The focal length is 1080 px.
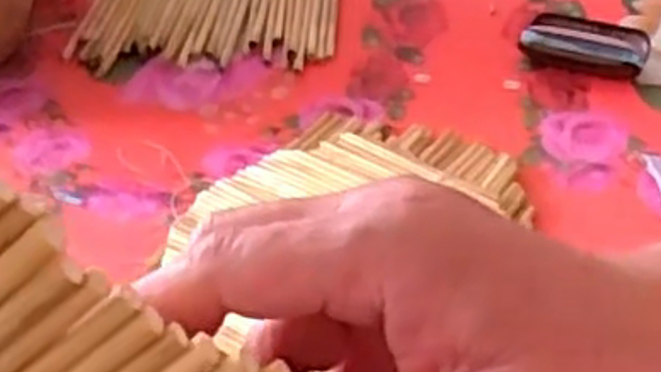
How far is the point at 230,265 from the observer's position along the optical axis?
23.8 centimetres

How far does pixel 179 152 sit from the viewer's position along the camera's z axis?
1.240 meters

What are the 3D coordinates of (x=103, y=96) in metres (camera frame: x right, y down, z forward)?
(-0.271, -0.108, 1.317)

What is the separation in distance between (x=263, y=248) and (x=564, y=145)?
1.008 m

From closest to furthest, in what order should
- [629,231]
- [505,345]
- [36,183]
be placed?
1. [505,345]
2. [629,231]
3. [36,183]

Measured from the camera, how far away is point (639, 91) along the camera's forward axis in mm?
1276

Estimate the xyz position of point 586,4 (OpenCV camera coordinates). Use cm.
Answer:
(35.2, -24.9, 144.9)

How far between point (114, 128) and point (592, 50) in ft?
1.890

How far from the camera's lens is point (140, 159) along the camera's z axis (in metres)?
1.226

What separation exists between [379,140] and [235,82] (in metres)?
0.214

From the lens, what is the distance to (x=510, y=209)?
1095mm

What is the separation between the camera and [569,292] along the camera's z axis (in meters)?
0.234

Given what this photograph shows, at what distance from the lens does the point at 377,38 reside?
1392 millimetres

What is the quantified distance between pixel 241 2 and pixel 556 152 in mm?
512

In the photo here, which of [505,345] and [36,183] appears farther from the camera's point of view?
[36,183]

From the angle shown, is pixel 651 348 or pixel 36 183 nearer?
pixel 651 348

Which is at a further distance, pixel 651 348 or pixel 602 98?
pixel 602 98

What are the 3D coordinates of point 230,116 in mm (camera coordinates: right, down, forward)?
(-116, -81, 1277)

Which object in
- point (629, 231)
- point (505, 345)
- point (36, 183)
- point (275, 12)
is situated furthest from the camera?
point (275, 12)

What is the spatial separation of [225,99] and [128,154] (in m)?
0.136

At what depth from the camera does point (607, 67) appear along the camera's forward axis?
1.287 meters

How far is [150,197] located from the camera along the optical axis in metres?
1.180

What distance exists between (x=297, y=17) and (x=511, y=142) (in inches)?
14.75
